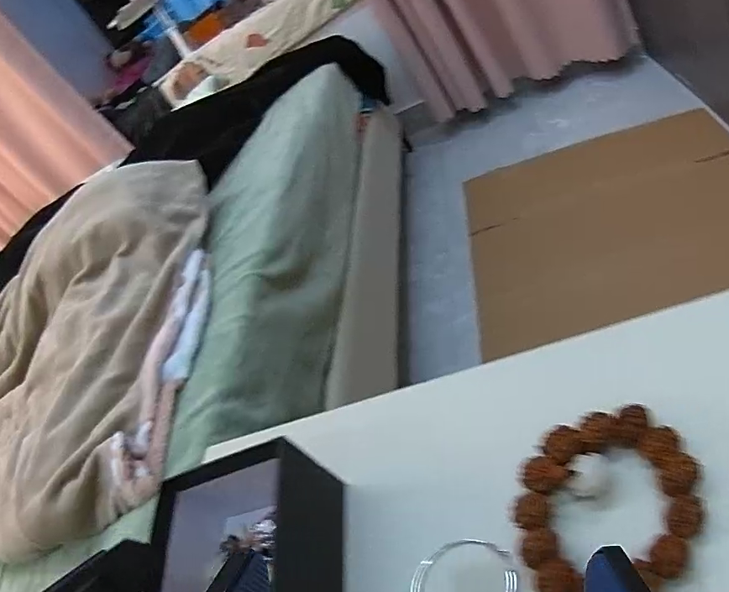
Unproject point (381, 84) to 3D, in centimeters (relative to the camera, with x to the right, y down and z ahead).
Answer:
(3.2, -57.3, 131.0)

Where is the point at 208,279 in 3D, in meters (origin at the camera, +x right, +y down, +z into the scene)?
(-0.189, -0.026, 0.614)

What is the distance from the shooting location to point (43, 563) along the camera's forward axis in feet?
1.400

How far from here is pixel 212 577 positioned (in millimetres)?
280

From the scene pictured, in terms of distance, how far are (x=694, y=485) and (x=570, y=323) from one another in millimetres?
698

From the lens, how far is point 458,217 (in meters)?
1.234

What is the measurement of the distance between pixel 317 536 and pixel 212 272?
45.9 cm

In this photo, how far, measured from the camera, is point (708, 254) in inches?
30.19

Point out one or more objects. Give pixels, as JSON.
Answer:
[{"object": "thin clear bangle", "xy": [464, 591]}, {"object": "brown bead bracelet", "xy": [610, 503]}]

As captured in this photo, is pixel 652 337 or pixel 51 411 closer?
pixel 652 337

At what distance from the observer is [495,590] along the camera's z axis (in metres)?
0.196

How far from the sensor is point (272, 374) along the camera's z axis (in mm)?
532

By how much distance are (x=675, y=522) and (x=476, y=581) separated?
95mm

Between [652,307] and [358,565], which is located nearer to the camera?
[358,565]

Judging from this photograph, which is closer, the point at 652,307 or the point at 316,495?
the point at 316,495

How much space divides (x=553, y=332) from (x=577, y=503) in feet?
2.219

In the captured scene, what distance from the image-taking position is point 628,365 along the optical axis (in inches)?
9.32

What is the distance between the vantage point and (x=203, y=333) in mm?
541
